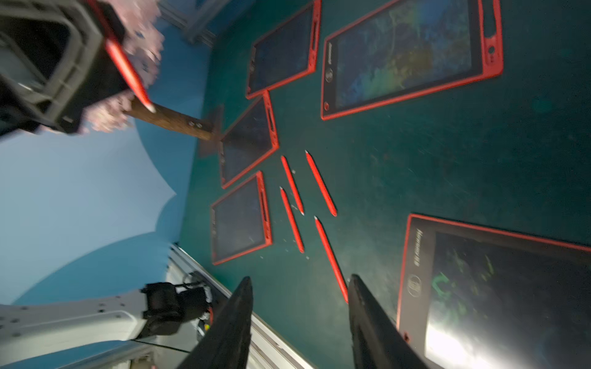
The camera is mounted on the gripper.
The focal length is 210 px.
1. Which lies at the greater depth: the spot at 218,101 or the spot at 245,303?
the spot at 218,101
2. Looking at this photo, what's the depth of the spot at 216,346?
~6.0 cm
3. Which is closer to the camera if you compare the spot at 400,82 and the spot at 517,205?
the spot at 517,205
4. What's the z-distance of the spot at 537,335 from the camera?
~17.1 cm
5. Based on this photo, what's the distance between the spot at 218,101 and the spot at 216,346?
~68.3 cm
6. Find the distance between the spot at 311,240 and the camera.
~33.5 cm
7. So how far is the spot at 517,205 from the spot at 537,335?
~9.9 cm
